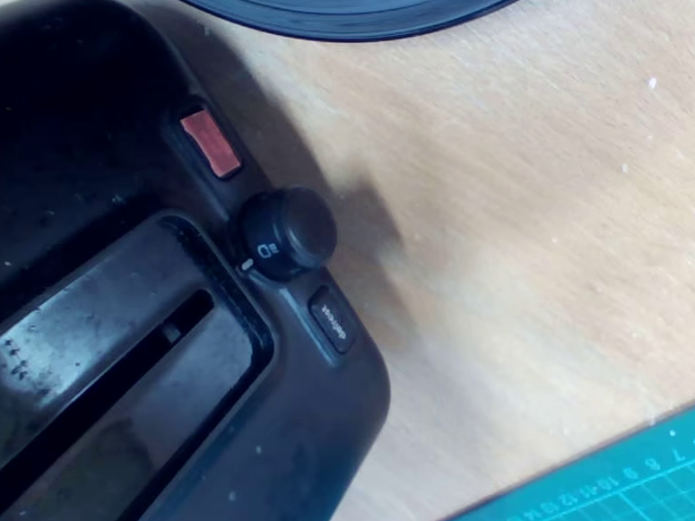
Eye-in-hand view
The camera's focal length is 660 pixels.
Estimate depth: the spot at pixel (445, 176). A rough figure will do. 29 centimeters
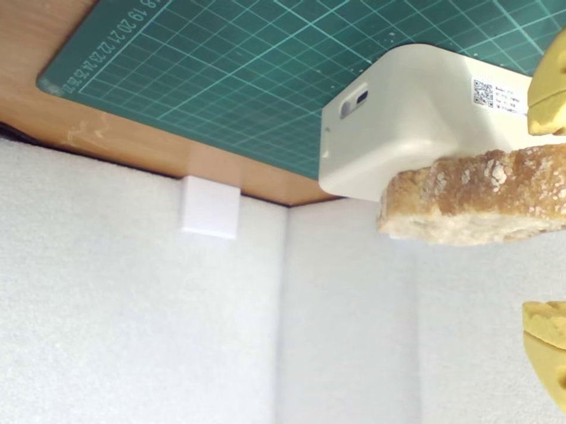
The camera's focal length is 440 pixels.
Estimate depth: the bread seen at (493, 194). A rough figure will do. 20 centimeters
